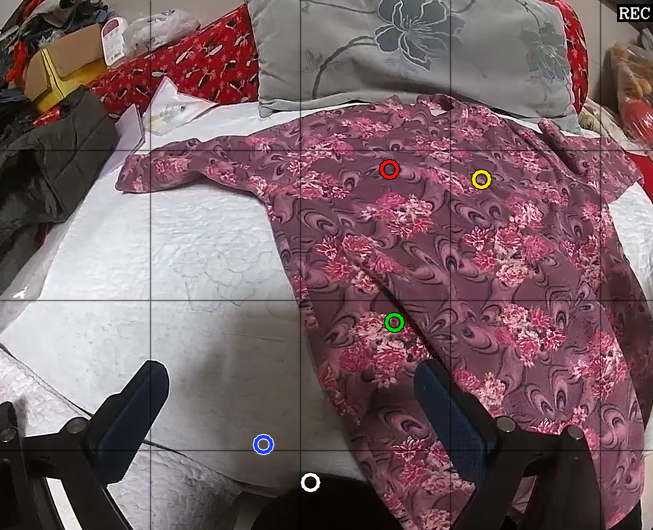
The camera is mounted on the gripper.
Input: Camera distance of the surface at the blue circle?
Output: about 18.1 centimeters
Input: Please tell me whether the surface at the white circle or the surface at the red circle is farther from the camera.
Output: the surface at the red circle
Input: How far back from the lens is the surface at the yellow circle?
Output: about 27.6 centimeters
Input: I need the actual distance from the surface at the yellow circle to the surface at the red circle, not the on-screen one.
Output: about 10.5 centimeters
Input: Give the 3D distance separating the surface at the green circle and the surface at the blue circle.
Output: about 13.0 centimeters
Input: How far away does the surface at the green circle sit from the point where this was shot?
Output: about 19.5 centimeters
